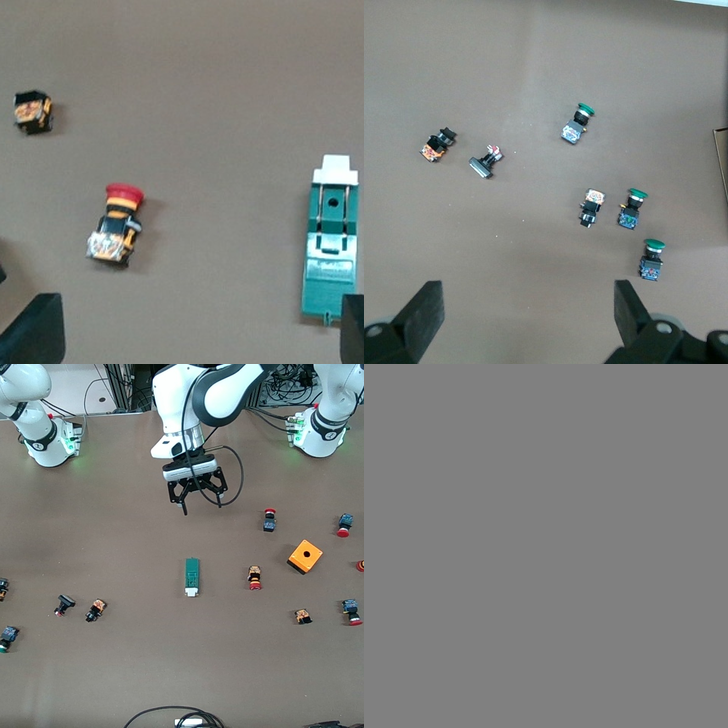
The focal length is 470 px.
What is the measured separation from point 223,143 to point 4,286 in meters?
0.265

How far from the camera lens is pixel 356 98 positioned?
1.562 feet

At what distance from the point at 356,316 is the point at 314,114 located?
38.0 cm

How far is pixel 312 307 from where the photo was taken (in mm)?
381

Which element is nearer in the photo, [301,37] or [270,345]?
[270,345]

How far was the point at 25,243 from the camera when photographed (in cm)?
52.1

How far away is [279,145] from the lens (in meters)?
0.480

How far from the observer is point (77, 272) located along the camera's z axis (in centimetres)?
48.8

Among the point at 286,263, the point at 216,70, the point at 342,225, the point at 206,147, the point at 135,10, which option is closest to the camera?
the point at 342,225

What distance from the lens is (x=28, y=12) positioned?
677mm

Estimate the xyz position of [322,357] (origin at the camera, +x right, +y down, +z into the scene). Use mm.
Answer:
(117, 145, 389)

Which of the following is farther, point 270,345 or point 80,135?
point 80,135

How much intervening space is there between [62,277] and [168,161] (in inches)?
6.14

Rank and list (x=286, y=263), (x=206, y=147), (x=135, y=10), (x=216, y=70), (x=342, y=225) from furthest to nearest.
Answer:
(x=135, y=10) > (x=216, y=70) > (x=206, y=147) > (x=286, y=263) > (x=342, y=225)

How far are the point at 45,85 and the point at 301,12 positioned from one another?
12.96 inches

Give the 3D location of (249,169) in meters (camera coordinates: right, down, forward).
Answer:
(0.069, -0.013, 0.479)

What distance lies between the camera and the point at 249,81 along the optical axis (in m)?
0.523

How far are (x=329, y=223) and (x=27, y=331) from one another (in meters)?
0.302

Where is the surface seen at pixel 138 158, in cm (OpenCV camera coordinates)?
(-4.6, -2.6, 52.4)

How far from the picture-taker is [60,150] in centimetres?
55.9

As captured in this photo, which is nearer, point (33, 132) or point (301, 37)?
point (301, 37)

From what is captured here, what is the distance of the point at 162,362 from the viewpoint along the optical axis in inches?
16.86

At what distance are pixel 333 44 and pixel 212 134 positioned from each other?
6.86 inches
